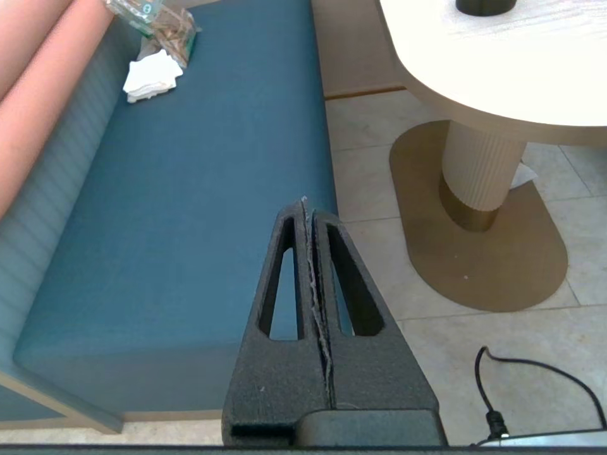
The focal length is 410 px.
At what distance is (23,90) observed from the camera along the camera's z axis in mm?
698

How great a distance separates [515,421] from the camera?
2.761 ft

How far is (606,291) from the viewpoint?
1006 mm

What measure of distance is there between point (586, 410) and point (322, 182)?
689 mm

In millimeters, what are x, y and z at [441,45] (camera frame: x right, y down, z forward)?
(143, -190, 444)

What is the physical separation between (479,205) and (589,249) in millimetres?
281

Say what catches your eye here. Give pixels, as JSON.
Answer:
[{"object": "table pedestal", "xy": [479, 171]}]

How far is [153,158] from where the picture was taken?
2.854 ft

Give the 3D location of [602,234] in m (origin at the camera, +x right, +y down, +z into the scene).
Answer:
(0.747, 0.017, 1.093)

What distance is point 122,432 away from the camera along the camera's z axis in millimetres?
918

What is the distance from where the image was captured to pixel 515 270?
1034mm

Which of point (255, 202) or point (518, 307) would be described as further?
point (518, 307)

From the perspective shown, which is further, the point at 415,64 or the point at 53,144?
the point at 53,144

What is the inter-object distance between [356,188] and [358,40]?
0.597 m

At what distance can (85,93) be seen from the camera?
2.995ft

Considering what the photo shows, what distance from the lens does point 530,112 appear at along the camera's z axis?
0.364 metres

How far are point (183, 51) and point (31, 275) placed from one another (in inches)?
27.99

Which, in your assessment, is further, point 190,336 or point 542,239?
point 542,239
